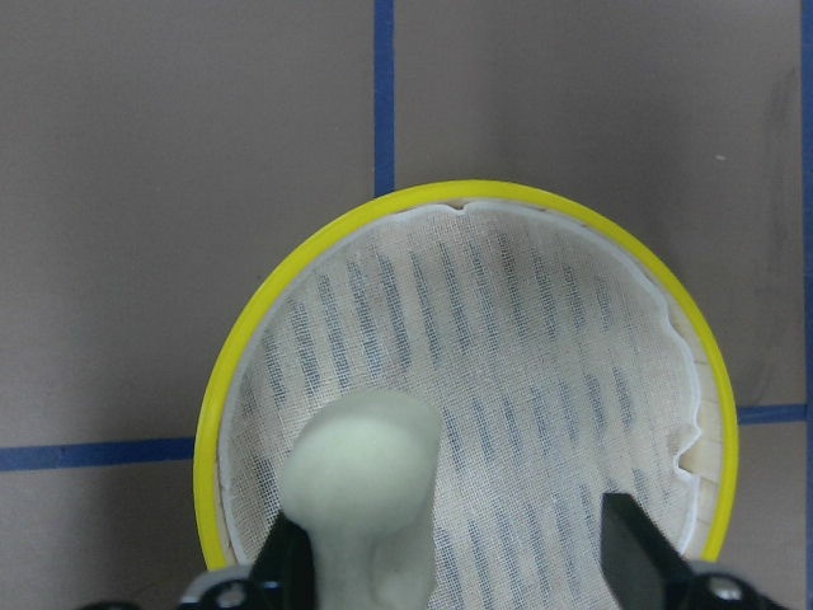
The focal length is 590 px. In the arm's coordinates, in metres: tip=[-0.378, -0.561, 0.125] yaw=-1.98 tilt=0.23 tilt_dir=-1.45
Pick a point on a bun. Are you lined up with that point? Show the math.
Bun: at (366, 488)
Where the gripper would land: (439, 497)
Gap right in the picture ≈ -0.023 m
Gap up in the picture ≈ 0.008 m
Picture right, in the arm's axes = (cos(yaw), sin(yaw)) = (cos(-1.98), sin(-1.98)) = (-0.398, -0.917)
Picture up, in the arm's axes = (-sin(yaw), cos(yaw)) = (0.917, -0.398)
Move = gap right * picture right + gap up * picture up = -0.023 * (-0.398, -0.917) + 0.008 * (0.917, -0.398) = (0.016, 0.018) m
New position = tip + move = (-0.378, -0.561) + (0.016, 0.018) = (-0.362, -0.543) m
Distance to move = sqrt(0.016^2 + 0.018^2) = 0.024 m
Lined up (within 0.02 m)? 0.024 >= 0.02, so no
